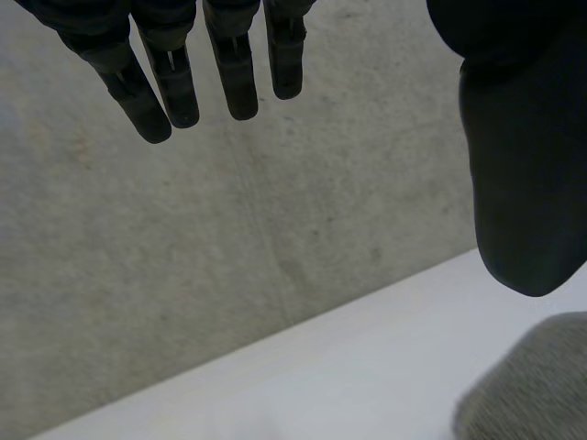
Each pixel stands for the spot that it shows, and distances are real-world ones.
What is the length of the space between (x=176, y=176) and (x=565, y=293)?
621 millimetres

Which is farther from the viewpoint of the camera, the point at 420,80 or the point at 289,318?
the point at 420,80

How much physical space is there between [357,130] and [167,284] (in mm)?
474

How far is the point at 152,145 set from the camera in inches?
24.28

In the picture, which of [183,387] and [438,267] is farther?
[438,267]

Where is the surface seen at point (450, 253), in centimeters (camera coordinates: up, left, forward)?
(-6.8, -34.7, 79.7)

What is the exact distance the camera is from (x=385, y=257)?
74.7 cm

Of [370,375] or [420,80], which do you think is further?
[420,80]

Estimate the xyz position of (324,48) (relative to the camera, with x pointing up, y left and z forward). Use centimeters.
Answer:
(35.8, -6.1, 73.2)

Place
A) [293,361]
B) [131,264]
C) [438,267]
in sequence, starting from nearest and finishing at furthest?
1. [293,361]
2. [131,264]
3. [438,267]

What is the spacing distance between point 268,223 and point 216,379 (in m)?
0.279

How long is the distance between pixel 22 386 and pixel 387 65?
88.2 cm

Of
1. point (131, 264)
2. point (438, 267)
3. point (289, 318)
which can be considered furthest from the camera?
point (438, 267)

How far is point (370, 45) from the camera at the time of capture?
765 millimetres

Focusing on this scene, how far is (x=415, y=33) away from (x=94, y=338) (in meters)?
0.884

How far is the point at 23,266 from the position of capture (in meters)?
0.548

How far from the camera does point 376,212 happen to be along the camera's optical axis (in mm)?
746

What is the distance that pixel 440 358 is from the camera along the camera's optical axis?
0.417 metres

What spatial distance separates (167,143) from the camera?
0.624 meters

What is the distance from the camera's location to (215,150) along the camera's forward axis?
2.137 feet

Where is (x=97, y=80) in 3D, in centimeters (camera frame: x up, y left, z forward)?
(23.8, 32.8, 59.5)

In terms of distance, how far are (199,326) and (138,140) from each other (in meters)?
0.337

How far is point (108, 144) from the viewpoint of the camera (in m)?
0.596
